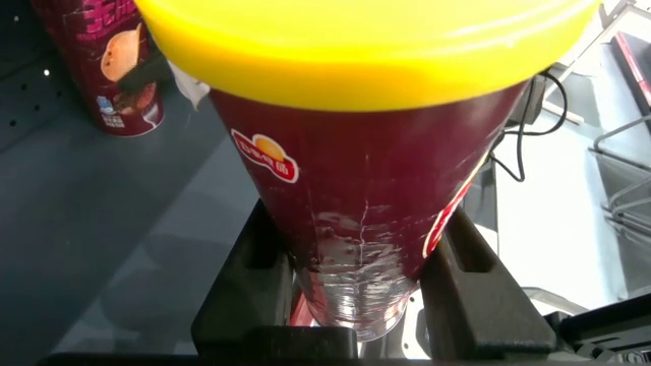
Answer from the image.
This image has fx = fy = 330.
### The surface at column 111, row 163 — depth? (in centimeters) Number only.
30.8

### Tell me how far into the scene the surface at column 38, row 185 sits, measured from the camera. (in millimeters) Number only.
276

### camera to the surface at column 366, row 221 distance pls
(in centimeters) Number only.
6.1

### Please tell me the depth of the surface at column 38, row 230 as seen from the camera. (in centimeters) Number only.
25.4

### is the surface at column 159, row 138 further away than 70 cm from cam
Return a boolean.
False

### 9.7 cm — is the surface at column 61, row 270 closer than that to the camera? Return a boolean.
False

